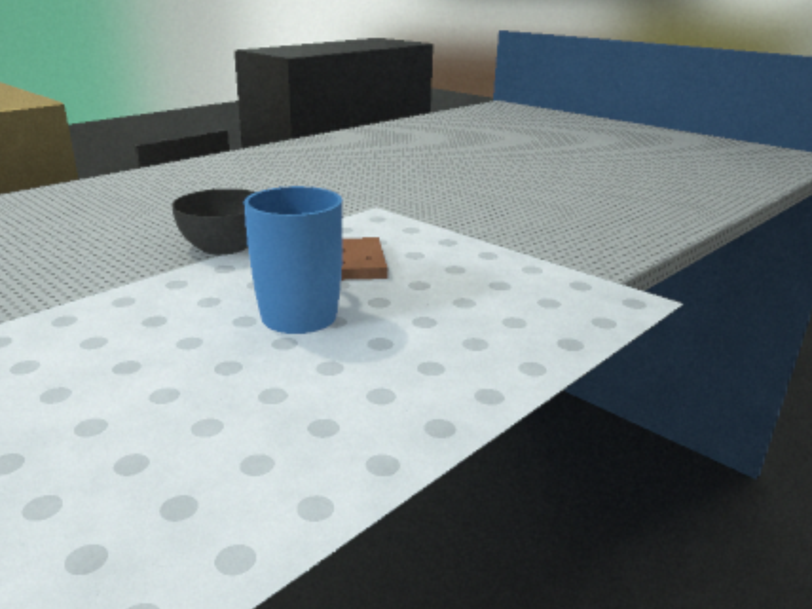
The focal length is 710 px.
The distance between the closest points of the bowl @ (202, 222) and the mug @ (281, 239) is 10.1 cm.
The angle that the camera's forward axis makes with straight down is 64°.
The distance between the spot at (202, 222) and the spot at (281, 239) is 21.1 cm.
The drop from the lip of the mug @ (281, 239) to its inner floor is 10.9 cm.
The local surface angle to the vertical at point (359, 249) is 90°.
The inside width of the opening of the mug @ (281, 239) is 7.8 cm.
